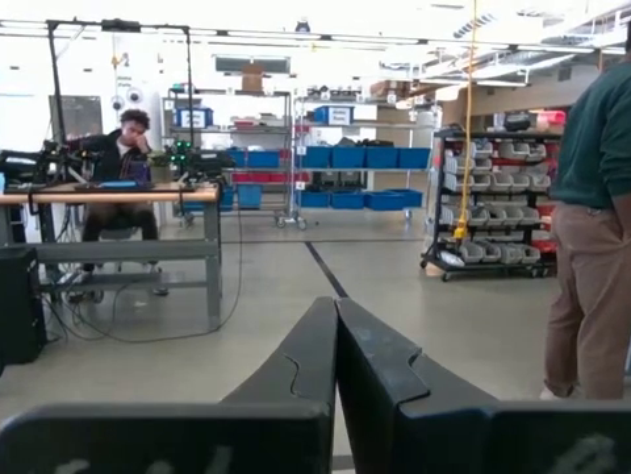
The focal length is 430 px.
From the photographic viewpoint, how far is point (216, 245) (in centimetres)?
241.2

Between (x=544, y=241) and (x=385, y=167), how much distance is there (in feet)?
5.527

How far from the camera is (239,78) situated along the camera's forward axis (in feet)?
16.516

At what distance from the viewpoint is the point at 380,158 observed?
4.602 meters

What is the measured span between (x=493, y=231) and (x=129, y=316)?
303.2 cm

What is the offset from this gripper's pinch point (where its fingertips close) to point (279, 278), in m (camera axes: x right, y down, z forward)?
(-0.317, 0.332, 3.503)

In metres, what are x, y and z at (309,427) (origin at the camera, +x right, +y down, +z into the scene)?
(-0.001, 0.016, 0.035)

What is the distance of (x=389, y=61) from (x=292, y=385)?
588.0 centimetres

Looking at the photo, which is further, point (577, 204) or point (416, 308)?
point (416, 308)

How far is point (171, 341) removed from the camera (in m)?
2.425

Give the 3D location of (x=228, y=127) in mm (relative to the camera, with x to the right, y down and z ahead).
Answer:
(-1018, -1270, 4903)

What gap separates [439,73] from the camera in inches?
216.67

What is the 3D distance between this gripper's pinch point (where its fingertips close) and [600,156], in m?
1.582

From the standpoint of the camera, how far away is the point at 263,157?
15.726 feet

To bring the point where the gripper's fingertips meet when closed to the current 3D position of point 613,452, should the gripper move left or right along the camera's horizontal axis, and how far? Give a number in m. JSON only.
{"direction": "right", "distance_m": 0.020}

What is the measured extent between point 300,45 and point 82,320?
4019 mm

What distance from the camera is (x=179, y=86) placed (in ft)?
13.835

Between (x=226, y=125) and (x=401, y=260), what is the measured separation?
2504 mm

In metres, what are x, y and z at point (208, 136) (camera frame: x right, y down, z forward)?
(-1.254, -1.171, 4.923)

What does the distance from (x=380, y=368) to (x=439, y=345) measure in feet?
8.684

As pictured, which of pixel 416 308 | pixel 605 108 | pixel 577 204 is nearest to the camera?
pixel 605 108

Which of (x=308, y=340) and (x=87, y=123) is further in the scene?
(x=87, y=123)

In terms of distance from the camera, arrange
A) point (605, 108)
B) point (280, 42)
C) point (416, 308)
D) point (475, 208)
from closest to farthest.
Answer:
point (605, 108) → point (416, 308) → point (475, 208) → point (280, 42)

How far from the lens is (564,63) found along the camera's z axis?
5.563 meters

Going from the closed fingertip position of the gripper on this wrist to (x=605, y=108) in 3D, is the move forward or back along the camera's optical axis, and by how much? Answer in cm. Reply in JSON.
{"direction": "forward", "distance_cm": 125.1}

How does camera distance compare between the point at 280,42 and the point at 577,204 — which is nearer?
the point at 577,204

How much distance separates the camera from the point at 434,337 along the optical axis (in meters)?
2.639
